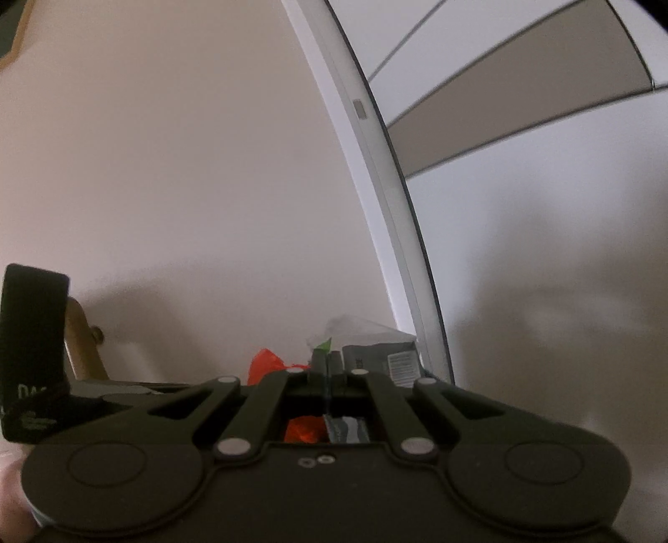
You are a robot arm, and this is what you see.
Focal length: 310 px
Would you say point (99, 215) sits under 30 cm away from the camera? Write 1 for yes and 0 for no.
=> 0
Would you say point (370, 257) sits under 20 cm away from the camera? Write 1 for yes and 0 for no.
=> 0
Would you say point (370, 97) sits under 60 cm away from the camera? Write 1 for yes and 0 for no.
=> 1
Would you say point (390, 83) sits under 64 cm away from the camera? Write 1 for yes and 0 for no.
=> 1
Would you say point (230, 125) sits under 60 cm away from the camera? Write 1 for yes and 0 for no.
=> 1
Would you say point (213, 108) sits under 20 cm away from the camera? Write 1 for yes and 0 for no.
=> 0
